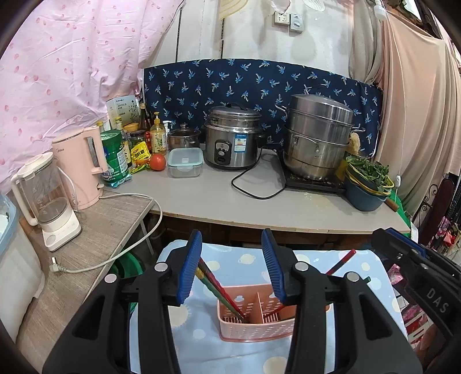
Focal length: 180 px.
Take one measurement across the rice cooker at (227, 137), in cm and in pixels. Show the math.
Actual size ≈ 22.6 cm
Edge pixels: (206, 137), (258, 137)
Size in the image = 258 - 206 = 52 px
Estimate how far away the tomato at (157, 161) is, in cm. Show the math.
Actual size ≈ 8.2 cm
Edge pixels: (157, 171), (158, 152)
Size in the image = √((158 - 157)² + (171 - 152)²) = 19 px
Depth = focal length · actual size / size in the image = 180 · 8.2 / 19 = 77.7 cm
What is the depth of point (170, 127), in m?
0.991
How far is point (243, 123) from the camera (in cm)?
68.7
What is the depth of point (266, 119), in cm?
92.8
